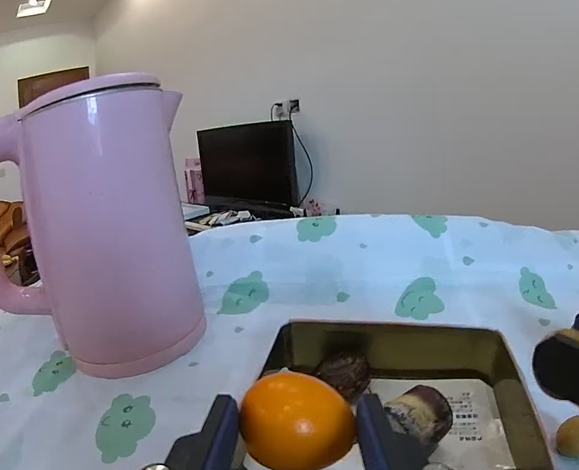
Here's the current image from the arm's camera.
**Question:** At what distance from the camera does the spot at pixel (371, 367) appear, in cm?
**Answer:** approximately 23.7 cm

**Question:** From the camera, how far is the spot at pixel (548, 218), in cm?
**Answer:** approximately 110.4 cm

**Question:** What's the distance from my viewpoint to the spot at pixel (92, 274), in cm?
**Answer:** approximately 24.0 cm

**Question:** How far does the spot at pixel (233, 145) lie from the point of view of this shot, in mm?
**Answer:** approximately 1992 mm

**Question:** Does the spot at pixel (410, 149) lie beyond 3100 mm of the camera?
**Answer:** no

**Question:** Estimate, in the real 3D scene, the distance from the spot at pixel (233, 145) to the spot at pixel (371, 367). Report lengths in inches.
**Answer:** approximately 74.4 in

